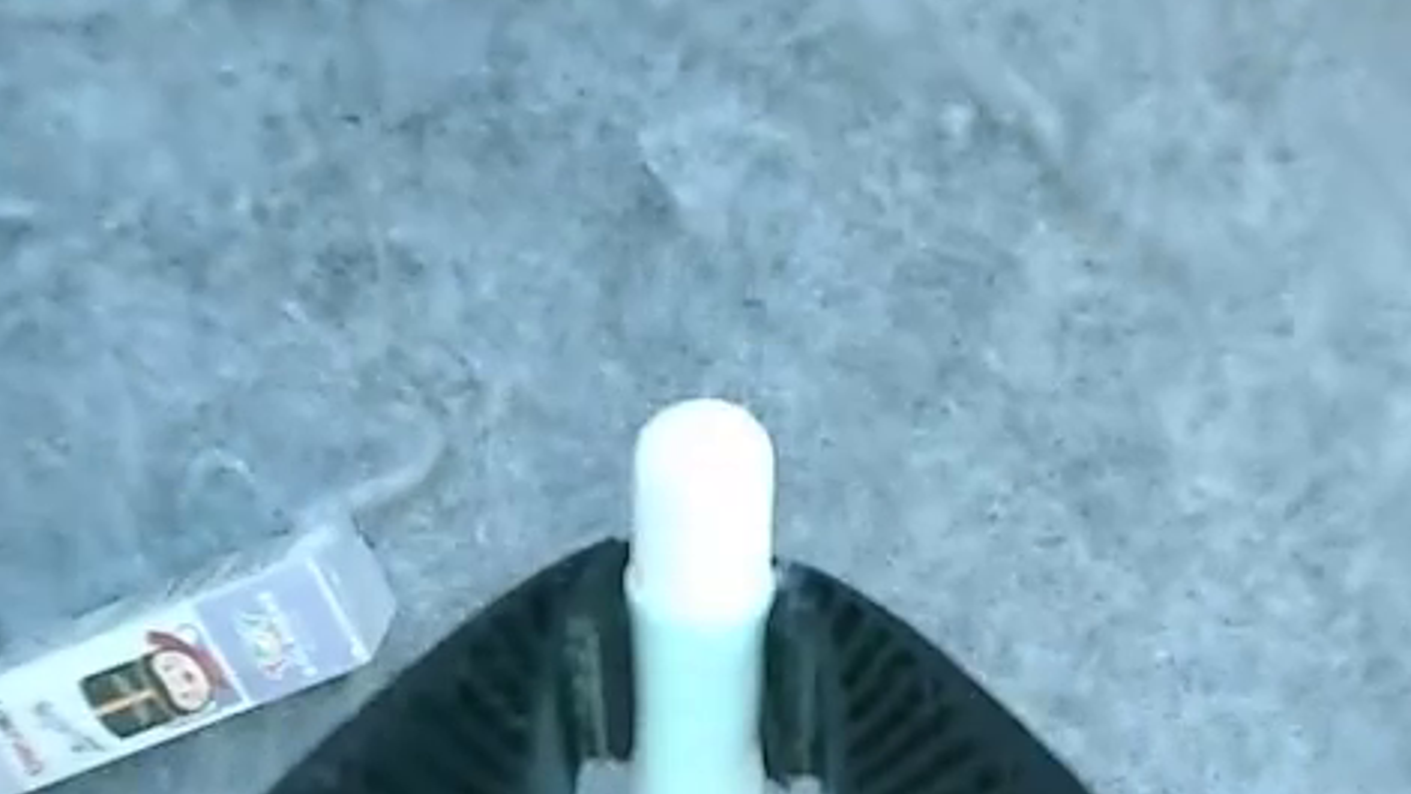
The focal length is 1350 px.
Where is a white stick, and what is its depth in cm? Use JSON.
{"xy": [699, 585], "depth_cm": 12.4}
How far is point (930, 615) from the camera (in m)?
0.183
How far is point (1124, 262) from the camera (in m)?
0.168
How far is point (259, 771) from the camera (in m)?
0.191
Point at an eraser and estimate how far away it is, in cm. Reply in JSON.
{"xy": [268, 624], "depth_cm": 16.8}
